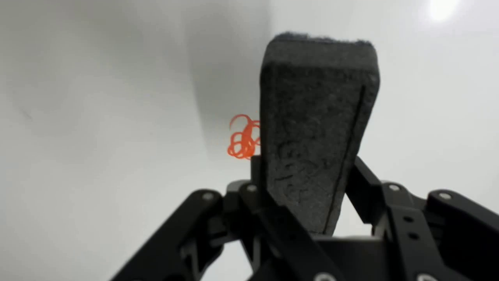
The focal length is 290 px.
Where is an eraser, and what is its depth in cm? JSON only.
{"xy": [311, 128], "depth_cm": 13.7}
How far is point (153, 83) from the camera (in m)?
0.265
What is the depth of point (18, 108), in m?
0.287
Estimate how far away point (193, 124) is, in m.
0.288
